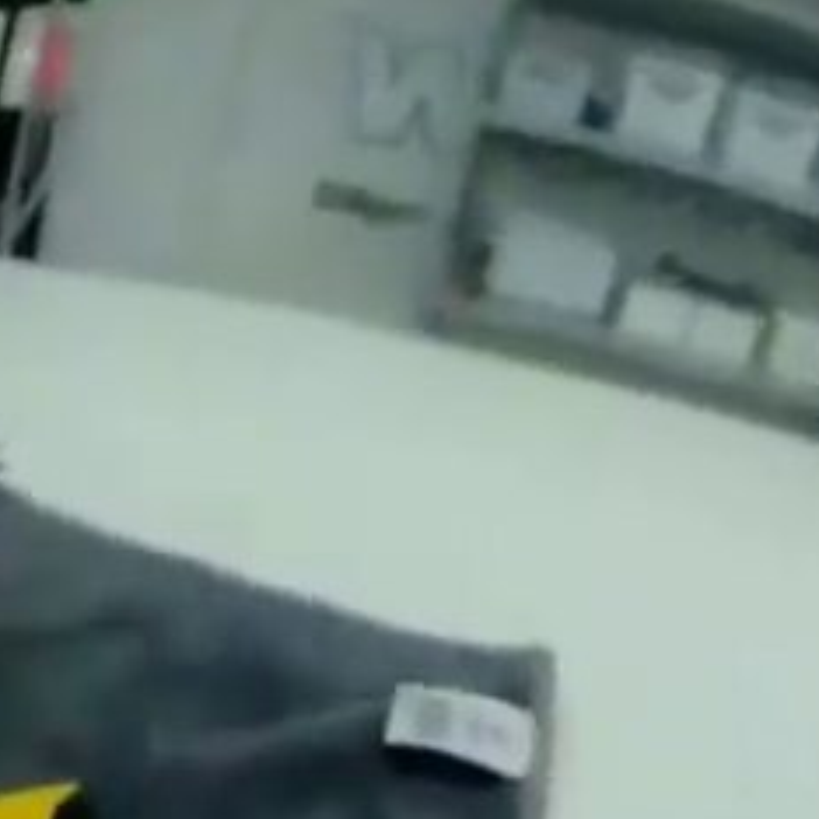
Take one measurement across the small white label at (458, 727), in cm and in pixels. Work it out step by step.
True size: about 5.3 cm
Edge pixels: (391, 709), (533, 748)
Size in the image = sqrt((533 - 391)^2 + (748 - 709)^2) = 147 px
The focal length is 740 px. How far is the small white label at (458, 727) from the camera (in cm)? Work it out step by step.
Depth = focal length * true size / size in the image = 740 * 5.3 / 147 = 26.7 cm
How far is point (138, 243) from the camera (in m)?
2.627
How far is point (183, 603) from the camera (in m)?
0.304
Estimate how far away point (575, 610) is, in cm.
38.8
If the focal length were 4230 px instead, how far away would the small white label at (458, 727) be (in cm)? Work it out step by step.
Depth = focal length * true size / size in the image = 4230 * 5.3 / 147 = 152.5 cm
